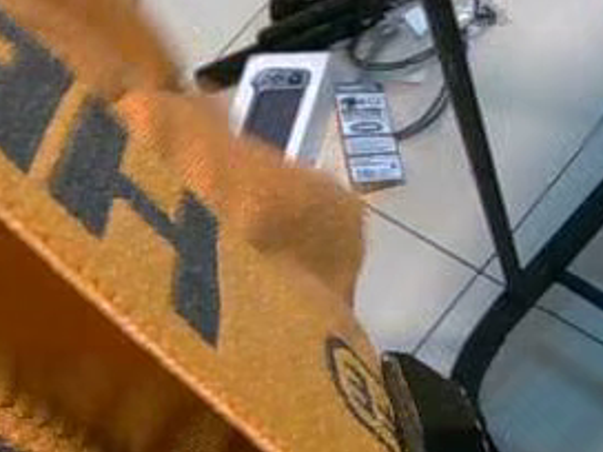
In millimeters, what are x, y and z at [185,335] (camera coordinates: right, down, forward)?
(-9, 8, 66)

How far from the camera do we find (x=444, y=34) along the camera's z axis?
55.4cm

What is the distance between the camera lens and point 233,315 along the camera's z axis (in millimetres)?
72

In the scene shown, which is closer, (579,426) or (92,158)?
(92,158)

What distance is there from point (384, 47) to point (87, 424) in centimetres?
107.6

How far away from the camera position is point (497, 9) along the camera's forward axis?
1.102 m

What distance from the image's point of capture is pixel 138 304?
0.212 ft

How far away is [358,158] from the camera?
105.0cm

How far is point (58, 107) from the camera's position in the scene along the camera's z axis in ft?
0.239

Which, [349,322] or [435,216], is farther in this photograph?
[435,216]

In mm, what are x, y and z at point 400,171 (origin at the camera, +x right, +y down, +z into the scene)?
(112, -63, 1035)

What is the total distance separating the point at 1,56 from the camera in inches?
2.82

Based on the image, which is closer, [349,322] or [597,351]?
[349,322]

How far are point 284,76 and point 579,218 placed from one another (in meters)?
0.477

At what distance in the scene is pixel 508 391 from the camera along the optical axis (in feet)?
2.808

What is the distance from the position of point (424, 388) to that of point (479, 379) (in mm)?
716

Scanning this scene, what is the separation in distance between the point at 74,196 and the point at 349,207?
10.4 cm

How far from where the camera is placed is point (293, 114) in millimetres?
1093

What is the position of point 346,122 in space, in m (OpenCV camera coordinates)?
(0.053, -0.125, 1.083)

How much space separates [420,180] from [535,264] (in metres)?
0.278
